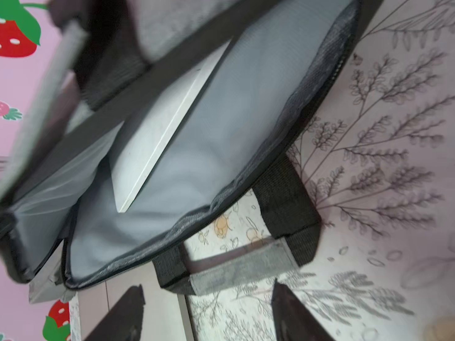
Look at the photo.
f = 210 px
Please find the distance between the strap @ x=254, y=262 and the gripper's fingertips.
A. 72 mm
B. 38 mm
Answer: A. 72 mm
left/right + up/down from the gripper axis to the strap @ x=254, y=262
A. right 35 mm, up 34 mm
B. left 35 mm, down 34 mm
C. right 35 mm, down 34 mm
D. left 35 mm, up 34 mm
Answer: C. right 35 mm, down 34 mm
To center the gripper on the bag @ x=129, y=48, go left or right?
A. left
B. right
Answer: A. left
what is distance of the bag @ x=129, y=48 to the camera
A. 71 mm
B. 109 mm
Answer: A. 71 mm
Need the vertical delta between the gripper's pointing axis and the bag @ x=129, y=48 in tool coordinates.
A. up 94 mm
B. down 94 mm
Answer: A. up 94 mm
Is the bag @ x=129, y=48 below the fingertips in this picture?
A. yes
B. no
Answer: B. no
